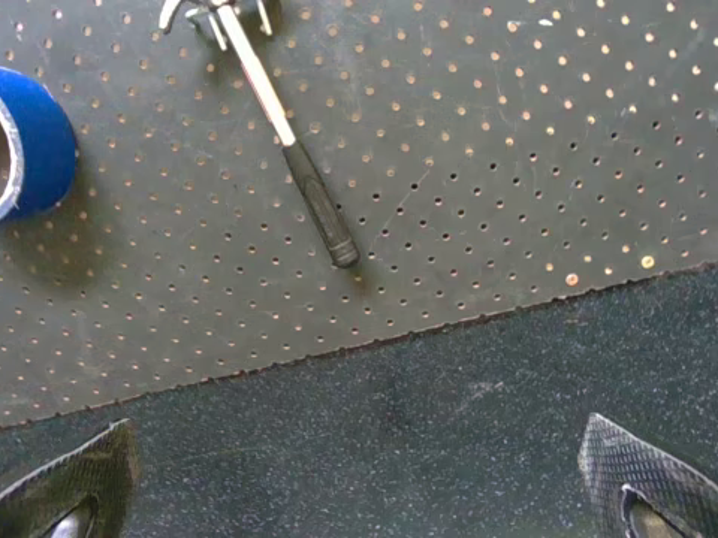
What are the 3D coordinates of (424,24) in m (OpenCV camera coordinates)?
(0.038, -0.141, 0.283)

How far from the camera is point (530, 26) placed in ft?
0.928

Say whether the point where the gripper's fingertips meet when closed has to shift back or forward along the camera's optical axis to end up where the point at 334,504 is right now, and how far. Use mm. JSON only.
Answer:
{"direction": "forward", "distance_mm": 156}

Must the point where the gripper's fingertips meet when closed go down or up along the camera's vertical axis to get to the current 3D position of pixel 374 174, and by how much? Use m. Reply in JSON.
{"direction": "up", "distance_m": 0.092}

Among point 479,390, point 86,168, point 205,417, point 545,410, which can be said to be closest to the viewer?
point 545,410

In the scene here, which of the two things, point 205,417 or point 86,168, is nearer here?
point 86,168

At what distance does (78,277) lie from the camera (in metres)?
0.341

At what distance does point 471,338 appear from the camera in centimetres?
33.6

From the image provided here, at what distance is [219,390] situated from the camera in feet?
1.175

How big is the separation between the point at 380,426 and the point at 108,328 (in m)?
0.212

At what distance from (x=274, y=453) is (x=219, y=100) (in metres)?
0.218

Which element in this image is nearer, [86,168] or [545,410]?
[545,410]

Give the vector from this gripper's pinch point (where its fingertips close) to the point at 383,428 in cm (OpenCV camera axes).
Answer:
(1.4, 6.3, 19.0)

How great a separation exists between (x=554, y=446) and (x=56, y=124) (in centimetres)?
33.6

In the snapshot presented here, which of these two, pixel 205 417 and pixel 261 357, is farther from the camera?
pixel 261 357

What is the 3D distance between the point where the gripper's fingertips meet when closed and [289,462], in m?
0.208

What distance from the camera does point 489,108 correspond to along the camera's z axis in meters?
0.298

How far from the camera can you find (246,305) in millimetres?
347

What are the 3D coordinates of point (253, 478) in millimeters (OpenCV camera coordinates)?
(-61, 122, 283)

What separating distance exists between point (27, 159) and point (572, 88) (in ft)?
1.029

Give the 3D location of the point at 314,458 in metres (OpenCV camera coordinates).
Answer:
(-0.026, 0.110, 0.284)

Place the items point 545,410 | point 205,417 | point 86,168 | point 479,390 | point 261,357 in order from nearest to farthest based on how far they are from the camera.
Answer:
1. point 545,410
2. point 479,390
3. point 86,168
4. point 205,417
5. point 261,357

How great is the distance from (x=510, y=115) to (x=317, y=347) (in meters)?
0.203

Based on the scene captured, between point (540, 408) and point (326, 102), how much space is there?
0.716 feet

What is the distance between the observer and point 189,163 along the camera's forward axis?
0.313 metres

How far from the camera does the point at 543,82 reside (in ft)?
0.962

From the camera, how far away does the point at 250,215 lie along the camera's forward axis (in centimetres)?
32.4
